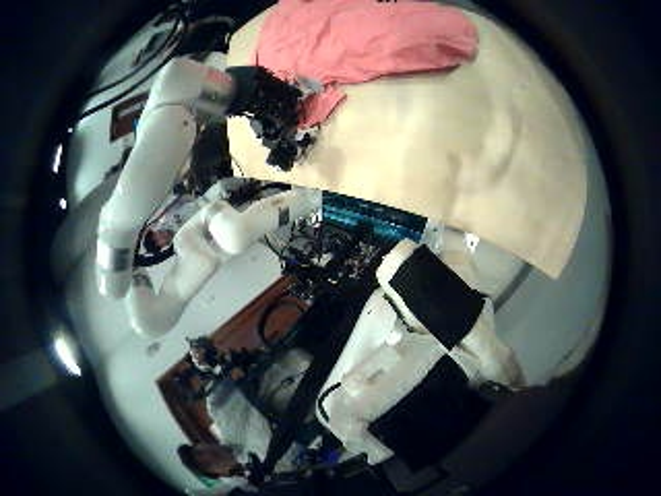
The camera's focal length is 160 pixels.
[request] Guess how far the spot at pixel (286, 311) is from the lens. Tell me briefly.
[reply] Looks like 1.566 m.
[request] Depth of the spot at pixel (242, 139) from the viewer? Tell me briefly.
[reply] I'd estimate 0.513 m.
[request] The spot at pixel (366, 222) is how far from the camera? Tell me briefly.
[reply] The depth is 0.448 m.
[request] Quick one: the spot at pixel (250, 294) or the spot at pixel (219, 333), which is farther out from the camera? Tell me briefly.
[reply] Looks like the spot at pixel (250, 294).
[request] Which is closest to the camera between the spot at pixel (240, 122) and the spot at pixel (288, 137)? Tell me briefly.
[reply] That would be the spot at pixel (288, 137).
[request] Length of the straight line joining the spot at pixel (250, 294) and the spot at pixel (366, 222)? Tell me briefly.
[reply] It's about 1.563 m.
